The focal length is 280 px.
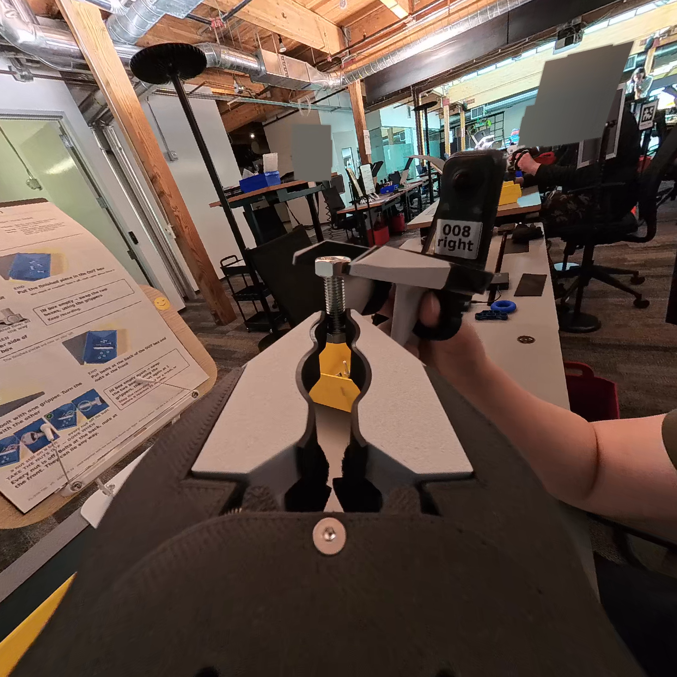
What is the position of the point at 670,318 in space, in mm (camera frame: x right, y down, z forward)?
(704, -42, 602)

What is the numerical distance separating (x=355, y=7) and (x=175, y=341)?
6681 millimetres

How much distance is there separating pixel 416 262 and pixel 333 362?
610mm

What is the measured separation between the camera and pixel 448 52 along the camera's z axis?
4.64m

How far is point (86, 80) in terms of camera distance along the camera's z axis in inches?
124.17

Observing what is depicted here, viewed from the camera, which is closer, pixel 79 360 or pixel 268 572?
pixel 268 572

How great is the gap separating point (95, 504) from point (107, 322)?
1.126ft

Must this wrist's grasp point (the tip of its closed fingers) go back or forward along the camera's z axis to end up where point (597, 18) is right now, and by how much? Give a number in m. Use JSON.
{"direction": "forward", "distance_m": 3.982}

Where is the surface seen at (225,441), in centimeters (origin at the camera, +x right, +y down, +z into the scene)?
(-2.8, 2.6, 7.1)

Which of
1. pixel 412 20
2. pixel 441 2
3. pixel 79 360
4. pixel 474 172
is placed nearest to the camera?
pixel 474 172

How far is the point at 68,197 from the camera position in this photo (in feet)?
11.37

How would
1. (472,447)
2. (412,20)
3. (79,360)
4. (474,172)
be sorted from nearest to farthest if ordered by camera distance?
(472,447) → (474,172) → (79,360) → (412,20)

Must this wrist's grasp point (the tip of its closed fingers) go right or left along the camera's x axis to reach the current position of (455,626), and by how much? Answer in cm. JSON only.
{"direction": "right", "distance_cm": 1.7}

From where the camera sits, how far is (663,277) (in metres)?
2.05

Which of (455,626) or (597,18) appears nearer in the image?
(455,626)

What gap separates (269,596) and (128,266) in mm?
4813

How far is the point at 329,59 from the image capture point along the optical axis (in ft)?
16.14

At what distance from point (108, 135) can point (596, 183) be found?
514.9 cm

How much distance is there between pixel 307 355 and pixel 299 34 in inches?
237.59

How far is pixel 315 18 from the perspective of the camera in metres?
4.41

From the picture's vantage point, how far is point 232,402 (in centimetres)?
8.3

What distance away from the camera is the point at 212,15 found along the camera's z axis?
3.36 metres

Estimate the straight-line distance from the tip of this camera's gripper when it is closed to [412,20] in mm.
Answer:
6629

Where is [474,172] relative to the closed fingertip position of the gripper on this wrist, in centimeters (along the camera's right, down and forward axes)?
(10.3, -11.1, 6.1)

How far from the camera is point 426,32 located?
431.2 centimetres

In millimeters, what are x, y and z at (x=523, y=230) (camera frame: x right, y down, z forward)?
(887, -519, 1360)

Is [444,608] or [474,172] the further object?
[474,172]
